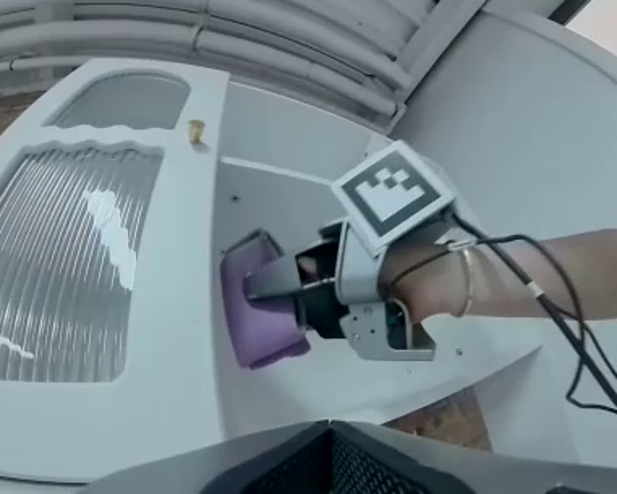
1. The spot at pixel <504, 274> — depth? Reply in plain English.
The camera is separated from the spot at pixel <504, 274> by 0.146 metres.
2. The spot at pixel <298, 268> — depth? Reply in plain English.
The camera is separated from the spot at pixel <298, 268> by 0.200 metres.
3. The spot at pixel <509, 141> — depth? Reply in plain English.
The camera is separated from the spot at pixel <509, 141> by 0.834 metres.
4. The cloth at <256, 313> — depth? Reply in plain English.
The camera is separated from the cloth at <256, 313> by 0.225 metres.
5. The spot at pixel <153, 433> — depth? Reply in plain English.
The camera is separated from the spot at pixel <153, 433> by 0.106 metres.
